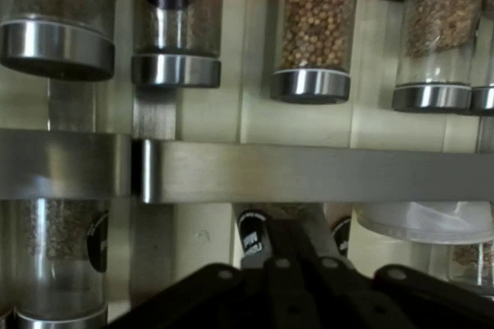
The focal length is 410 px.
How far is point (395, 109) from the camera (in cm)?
26.9
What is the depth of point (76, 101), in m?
0.218
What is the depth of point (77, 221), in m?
0.187
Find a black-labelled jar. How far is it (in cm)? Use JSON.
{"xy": [176, 24], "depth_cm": 18.0}
